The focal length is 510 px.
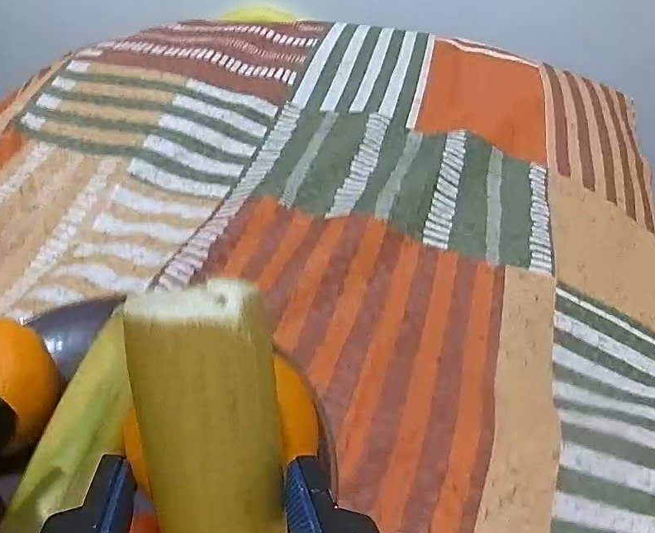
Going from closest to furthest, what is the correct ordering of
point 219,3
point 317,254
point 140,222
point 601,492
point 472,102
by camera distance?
point 601,492 → point 317,254 → point 140,222 → point 472,102 → point 219,3

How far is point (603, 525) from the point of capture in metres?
0.178

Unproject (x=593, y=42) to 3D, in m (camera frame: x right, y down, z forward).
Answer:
(0.649, -0.536, 1.003)

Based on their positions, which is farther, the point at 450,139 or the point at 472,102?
the point at 472,102

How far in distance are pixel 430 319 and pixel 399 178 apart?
11.5cm

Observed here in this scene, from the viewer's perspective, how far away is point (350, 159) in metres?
0.357

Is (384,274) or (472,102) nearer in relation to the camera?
(384,274)

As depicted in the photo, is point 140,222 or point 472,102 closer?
point 140,222

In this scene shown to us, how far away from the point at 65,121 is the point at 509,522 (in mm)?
403

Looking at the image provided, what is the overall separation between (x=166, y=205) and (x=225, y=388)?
254 millimetres

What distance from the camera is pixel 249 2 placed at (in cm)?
108.1

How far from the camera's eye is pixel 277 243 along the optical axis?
0.973ft

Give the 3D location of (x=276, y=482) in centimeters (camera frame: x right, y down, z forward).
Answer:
(-1.0, 4.7, 10.6)

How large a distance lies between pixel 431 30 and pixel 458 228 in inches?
36.39

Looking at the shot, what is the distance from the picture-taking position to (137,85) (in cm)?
38.4

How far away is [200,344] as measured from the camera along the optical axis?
0.322ft

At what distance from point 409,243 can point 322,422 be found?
0.150m

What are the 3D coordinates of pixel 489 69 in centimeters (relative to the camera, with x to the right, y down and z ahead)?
(16.8, -19.7, 46.7)

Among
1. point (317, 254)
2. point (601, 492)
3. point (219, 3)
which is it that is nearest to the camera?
point (601, 492)

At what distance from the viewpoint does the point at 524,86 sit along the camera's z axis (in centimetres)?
45.3

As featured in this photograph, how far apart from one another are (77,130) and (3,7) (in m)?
1.169

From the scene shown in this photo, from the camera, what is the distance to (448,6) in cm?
103.0

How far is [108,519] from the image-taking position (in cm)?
8.0
